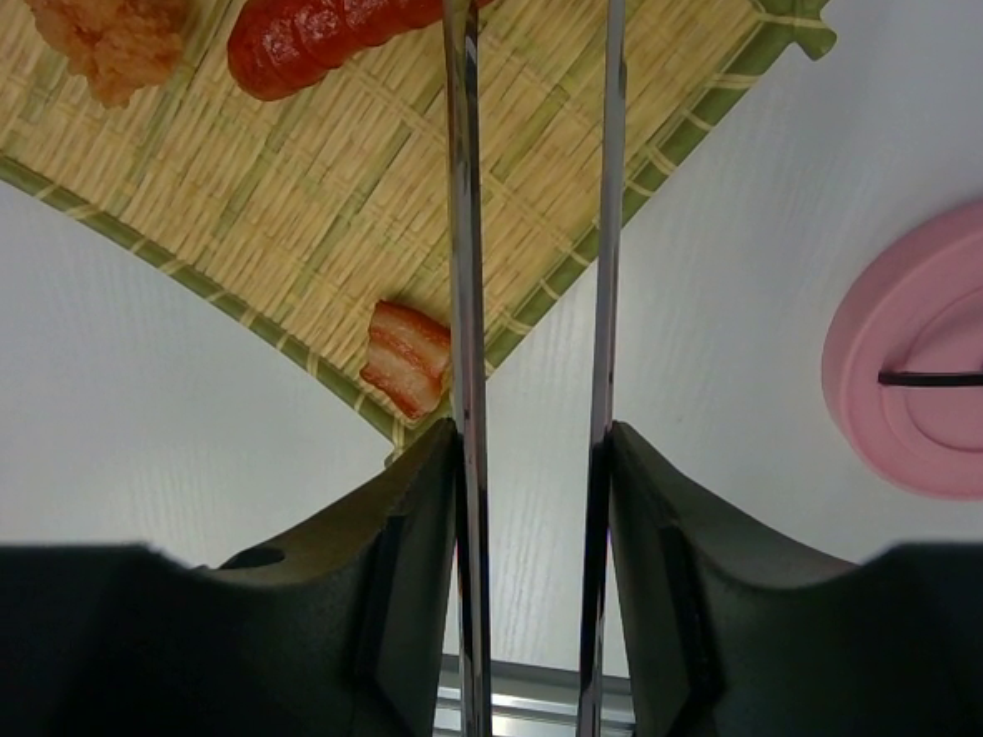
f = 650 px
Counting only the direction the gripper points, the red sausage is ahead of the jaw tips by 4.4 inches.
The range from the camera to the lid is 9.4 inches.
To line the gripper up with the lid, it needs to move 6.3 inches right.
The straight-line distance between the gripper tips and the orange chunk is 6.5 inches.
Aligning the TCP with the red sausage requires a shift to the left.
